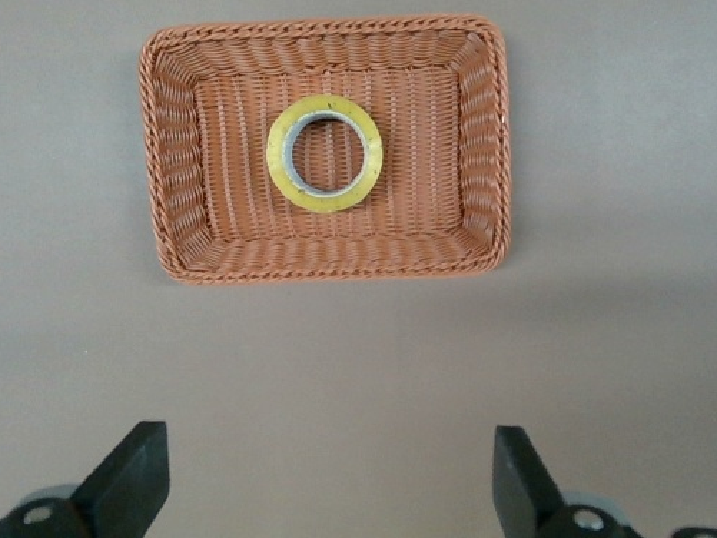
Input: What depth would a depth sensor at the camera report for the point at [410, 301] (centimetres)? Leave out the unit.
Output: 61.3
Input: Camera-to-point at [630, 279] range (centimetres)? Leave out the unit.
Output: 60.6
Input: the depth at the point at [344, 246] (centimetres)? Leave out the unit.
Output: 58.4
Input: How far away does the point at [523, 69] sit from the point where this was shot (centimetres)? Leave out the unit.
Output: 56.8
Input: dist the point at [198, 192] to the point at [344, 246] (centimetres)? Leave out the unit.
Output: 16.4
